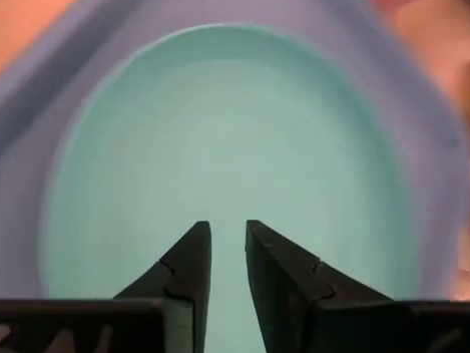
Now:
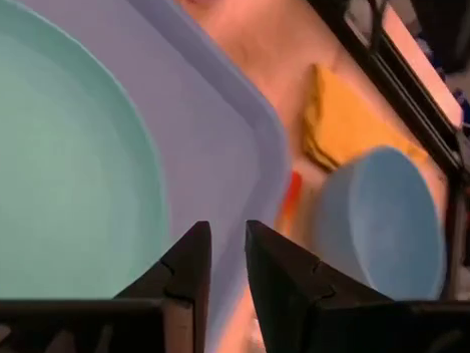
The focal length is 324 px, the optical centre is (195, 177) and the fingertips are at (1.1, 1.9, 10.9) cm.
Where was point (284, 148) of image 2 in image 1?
[466, 157]
